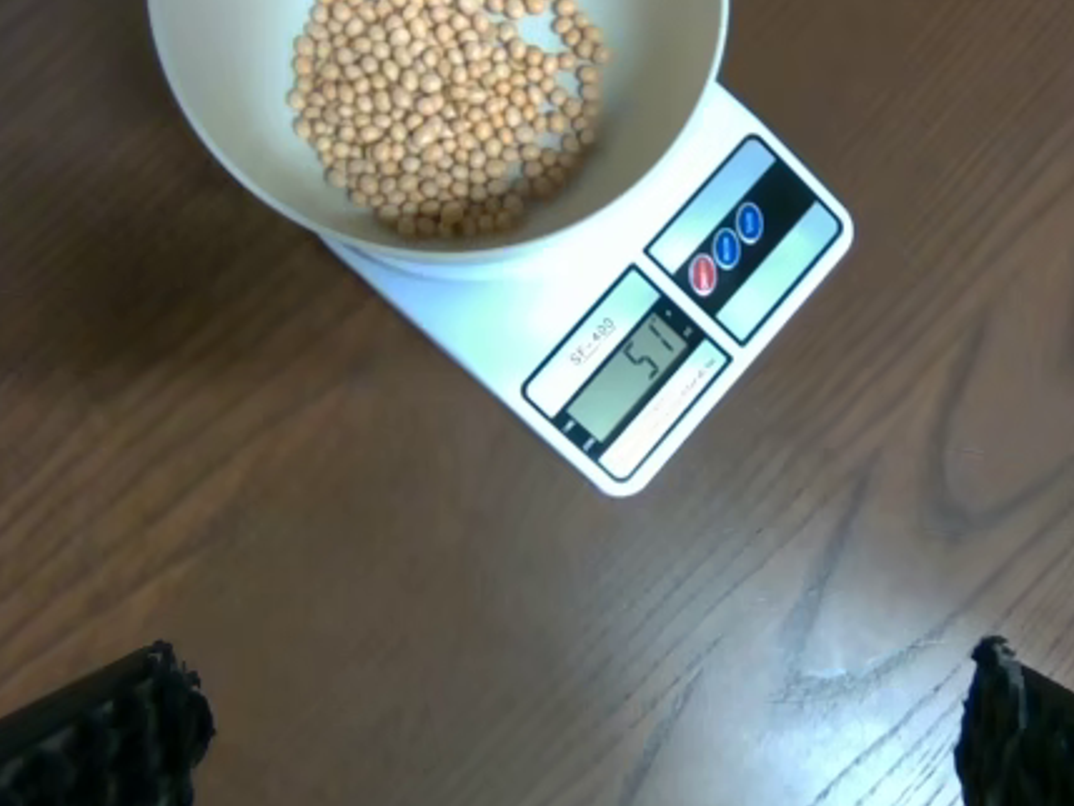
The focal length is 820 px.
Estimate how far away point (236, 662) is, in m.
0.312
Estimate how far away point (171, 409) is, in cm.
31.6
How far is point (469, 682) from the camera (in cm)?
31.9
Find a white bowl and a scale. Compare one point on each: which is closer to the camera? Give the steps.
White bowl: pixel (229, 13), depth ≈ 25.4 cm
Scale: pixel (614, 339), depth ≈ 31.5 cm
Compare the depths: 25.4 < 31.5
Closer: white bowl
